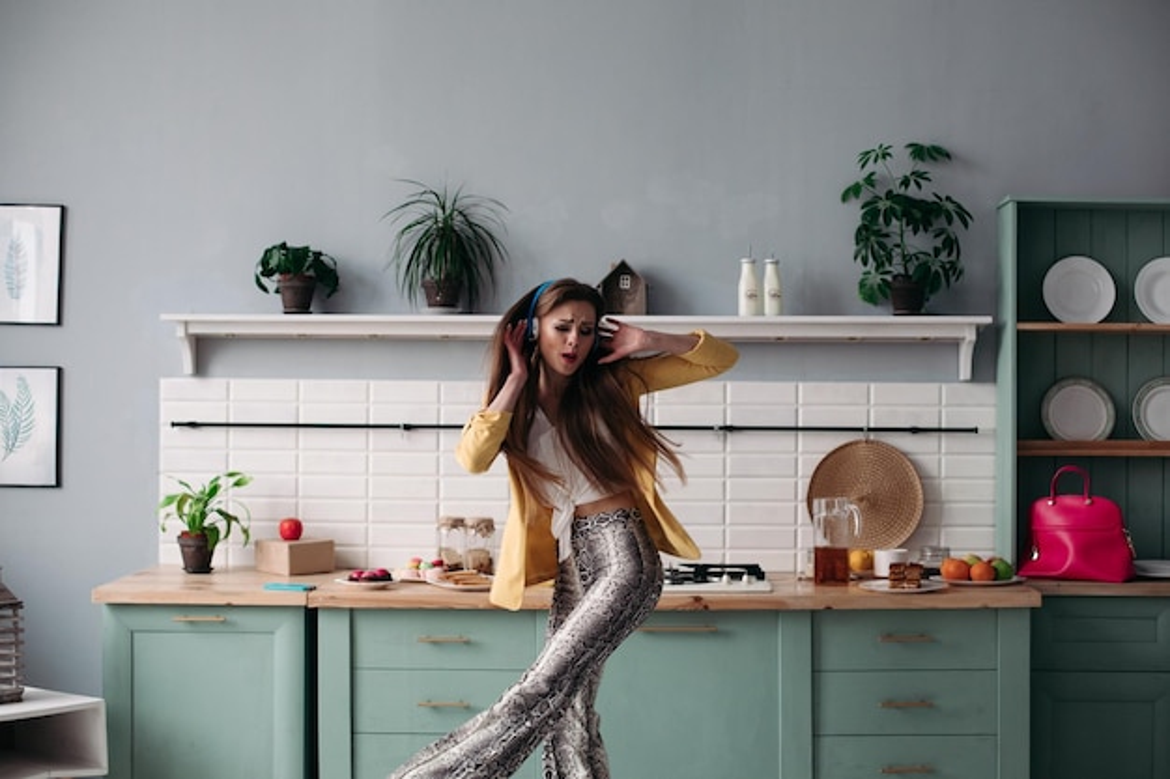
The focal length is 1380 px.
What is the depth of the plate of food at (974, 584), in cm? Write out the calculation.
Edge pixels: (928, 580), (1025, 580)
Actual size ≈ 29.5 cm
Apparent size = 1025 - 928 = 97 px
Distance = focal length * actual size / apparent size = 1380 * 29.5 / 97 = 419.7 cm
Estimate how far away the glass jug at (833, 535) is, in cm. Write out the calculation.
Edge pixels: (836, 497), (837, 585)
Actual size ≈ 27.2 cm
Apparent size = sqrt((837 - 836)^2 + (585 - 497)^2) = 88 px
Distance = focal length * actual size / apparent size = 1380 * 27.2 / 88 = 426.5 cm
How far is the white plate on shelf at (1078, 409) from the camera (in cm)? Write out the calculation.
Edge pixels: (1040, 410), (1115, 410)
Actual size ≈ 25.0 cm
Apparent size = 1115 - 1040 = 75 px
Distance = focal length * actual size / apparent size = 1380 * 25.0 / 75 = 460.0 cm
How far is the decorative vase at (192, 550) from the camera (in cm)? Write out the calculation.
Edge pixels: (195, 533), (195, 574)
Actual size ≈ 12.9 cm
Apparent size = 574 - 533 = 41 px
Distance = focal length * actual size / apparent size = 1380 * 12.9 / 41 = 434.2 cm
